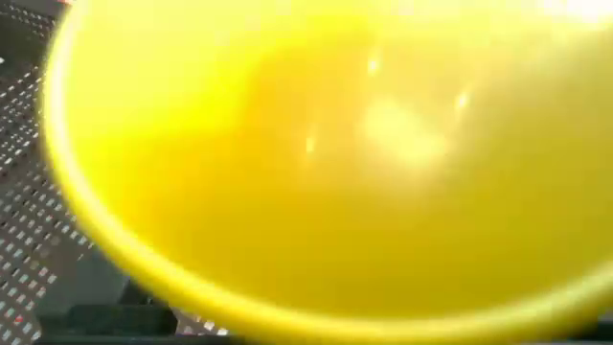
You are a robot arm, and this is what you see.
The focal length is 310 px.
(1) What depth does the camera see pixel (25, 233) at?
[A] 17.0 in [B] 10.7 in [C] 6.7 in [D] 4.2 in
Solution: B
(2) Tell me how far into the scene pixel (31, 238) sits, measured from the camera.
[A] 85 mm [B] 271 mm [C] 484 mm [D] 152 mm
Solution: B
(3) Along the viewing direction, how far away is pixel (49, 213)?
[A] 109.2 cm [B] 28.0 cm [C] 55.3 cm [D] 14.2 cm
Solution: B
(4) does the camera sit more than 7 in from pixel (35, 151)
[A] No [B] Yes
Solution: B
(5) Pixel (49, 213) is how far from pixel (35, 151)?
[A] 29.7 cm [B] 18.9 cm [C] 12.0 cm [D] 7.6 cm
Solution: D
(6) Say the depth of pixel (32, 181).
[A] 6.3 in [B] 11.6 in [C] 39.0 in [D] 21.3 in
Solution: B
